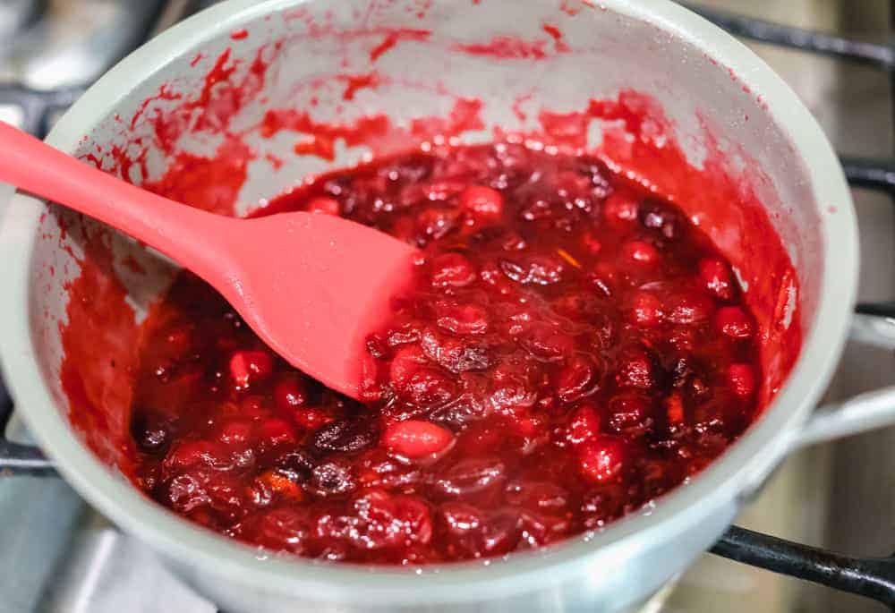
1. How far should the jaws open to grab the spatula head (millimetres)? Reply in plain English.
About 45 millimeters.
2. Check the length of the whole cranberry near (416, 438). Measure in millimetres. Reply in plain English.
Estimated 17 millimeters.
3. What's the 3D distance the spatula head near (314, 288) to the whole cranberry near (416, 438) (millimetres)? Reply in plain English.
The distance is about 53 millimeters.
